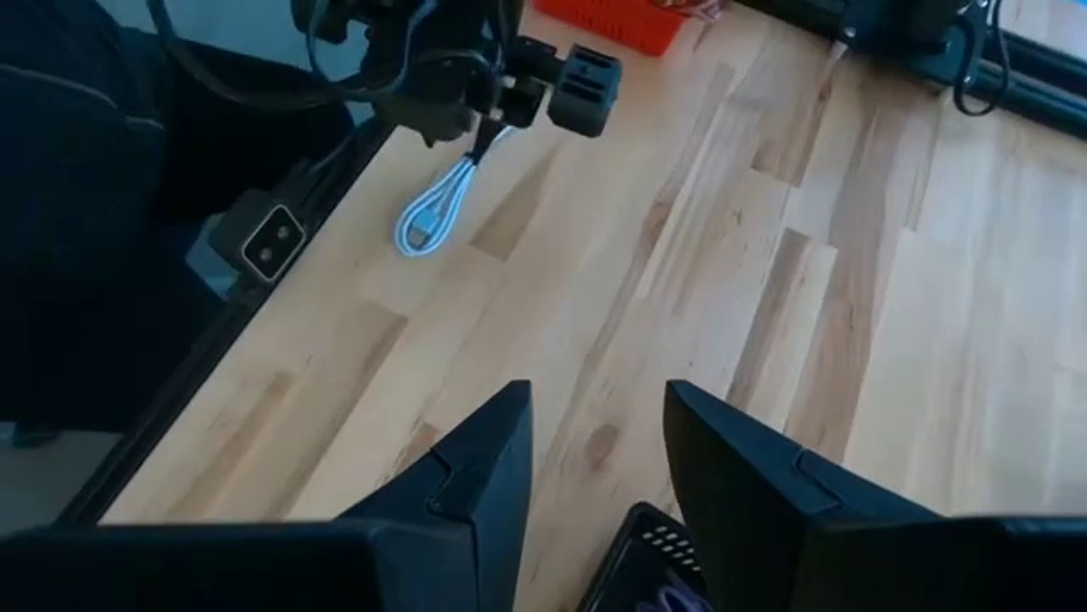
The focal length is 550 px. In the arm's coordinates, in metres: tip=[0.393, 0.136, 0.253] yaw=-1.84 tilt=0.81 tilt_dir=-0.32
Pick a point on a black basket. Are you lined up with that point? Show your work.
Black basket: pixel (651, 549)
Where the gripper would land if lowered straight down: (547, 516)
Error right in the picture ≈ 0.062 m
Error up in the picture ≈ -0.019 m
Picture right, in the arm's axes = (cos(yaw), sin(yaw)) = (cos(-1.84), sin(-1.84)) = (-0.266, -0.964)
Picture up, in the arm's axes = (-sin(yaw), cos(yaw)) = (0.964, -0.266)
Move = error right * picture right + error up * picture up = 0.062 * (-0.266, -0.964) + (-0.019) * (0.964, -0.266) = (-0.035, -0.055) m
Goal = tip + move = (0.393, 0.136) + (-0.035, -0.055) = (0.358, 0.081) m
Length of the move = sqrt((-0.035)^2 + (-0.055)^2) = 0.065 m
Lined up (within 0.02 m)? 0.065 >= 0.02, so no
